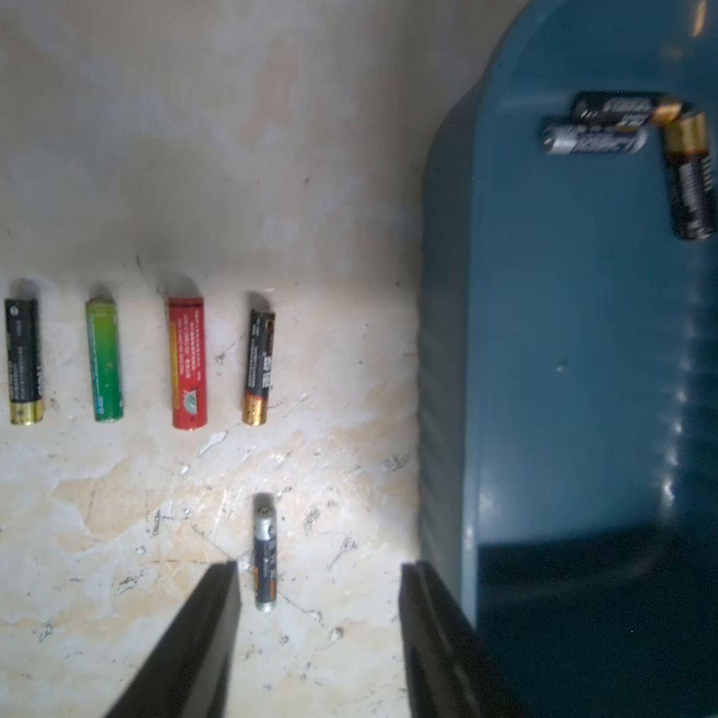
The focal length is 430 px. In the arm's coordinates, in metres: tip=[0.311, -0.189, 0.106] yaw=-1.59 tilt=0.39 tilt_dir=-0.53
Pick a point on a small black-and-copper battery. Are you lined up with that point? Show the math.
Small black-and-copper battery: pixel (258, 381)
Where the gripper would land: (289, 434)
Error right in the image ≈ -0.013 m
Error up in the image ≈ 0.025 m
Image right, in the arm's axes = (cos(yaw), sin(yaw)) = (cos(-1.59), sin(-1.59)) = (-0.019, -1.000)
Image up, in the arm's axes = (-sin(yaw), cos(yaw)) = (1.000, -0.019)
Move = error right · image right + error up · image up = -0.013 · (-0.019, -1.000) + 0.025 · (1.000, -0.019) = (0.025, 0.013) m
New position = tip + move = (0.311, -0.189) + (0.025, 0.013) = (0.336, -0.176) m
Length of the move = √(0.025² + 0.013²) = 0.028 m
Lined up (within 0.02 m)? 0.028 ≥ 0.02, so no
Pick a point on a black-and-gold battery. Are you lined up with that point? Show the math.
Black-and-gold battery: pixel (18, 309)
Where the gripper would land: (289, 434)
Error right in the image ≈ -0.095 m
Error up in the image ≈ 0.053 m
Image right, in the arm's axes = (cos(yaw), sin(yaw)) = (cos(-1.59), sin(-1.59)) = (-0.019, -1.000)
Image up, in the arm's axes = (-sin(yaw), cos(yaw)) = (1.000, -0.019)
Move = error right · image right + error up · image up = -0.095 · (-0.019, -1.000) + 0.053 · (1.000, -0.019) = (0.055, 0.094) m
New position = tip + move = (0.311, -0.189) + (0.055, 0.094) = (0.366, -0.095) m
Length of the move = √(0.055² + 0.094²) = 0.109 m
Lined up (within 0.02 m)? 0.109 ≥ 0.02, so no
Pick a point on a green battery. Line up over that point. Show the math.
Green battery: pixel (99, 309)
Where the gripper would land: (289, 434)
Error right in the image ≈ -0.069 m
Error up in the image ≈ 0.053 m
Image right, in the arm's axes = (cos(yaw), sin(yaw)) = (cos(-1.59), sin(-1.59)) = (-0.019, -1.000)
Image up, in the arm's axes = (-sin(yaw), cos(yaw)) = (1.000, -0.019)
Move = error right · image right + error up · image up = -0.069 · (-0.019, -1.000) + 0.053 · (1.000, -0.019) = (0.054, 0.068) m
New position = tip + move = (0.311, -0.189) + (0.054, 0.068) = (0.365, -0.121) m
Length of the move = √(0.054² + 0.068²) = 0.087 m
Lined up before the move (within 0.02 m)? 0.087 ≥ 0.02, so no
